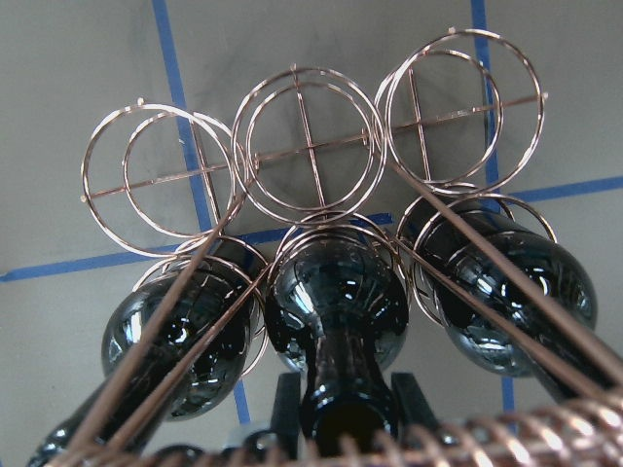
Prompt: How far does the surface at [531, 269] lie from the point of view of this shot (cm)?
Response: approx. 20.5 centimeters

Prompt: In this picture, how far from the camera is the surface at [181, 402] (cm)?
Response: approx. 20.6 centimeters

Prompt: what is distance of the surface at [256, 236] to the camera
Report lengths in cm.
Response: approx. 37.5 centimeters

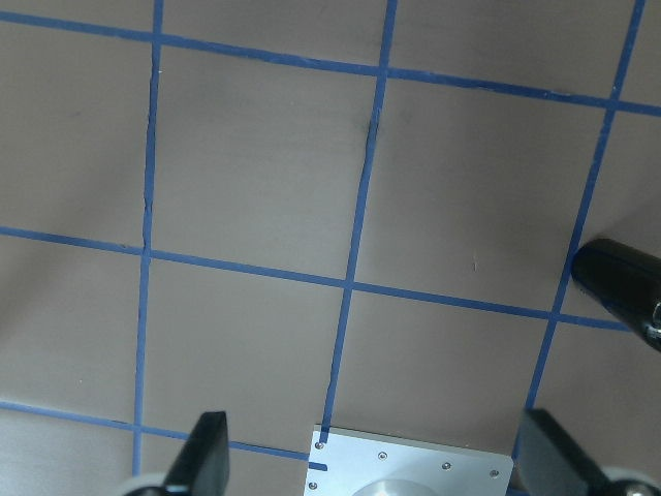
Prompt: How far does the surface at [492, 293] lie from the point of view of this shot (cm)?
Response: approx. 55.0 centimeters

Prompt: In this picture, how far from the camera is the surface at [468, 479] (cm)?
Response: approx. 60.3 centimeters

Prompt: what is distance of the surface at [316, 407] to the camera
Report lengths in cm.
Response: approx. 59.8 centimeters

